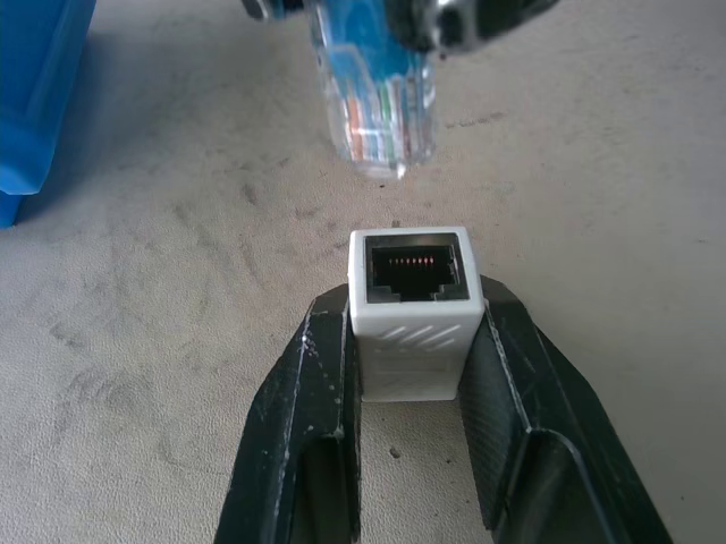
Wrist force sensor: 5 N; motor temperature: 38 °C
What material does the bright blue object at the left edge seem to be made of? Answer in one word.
Plastic

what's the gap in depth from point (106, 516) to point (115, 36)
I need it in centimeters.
8.3

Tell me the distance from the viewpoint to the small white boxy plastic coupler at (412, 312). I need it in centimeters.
7.3

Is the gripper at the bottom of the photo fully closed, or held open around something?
Held open around something

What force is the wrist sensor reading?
The wrist force sensor reads 5 N.

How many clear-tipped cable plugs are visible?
One

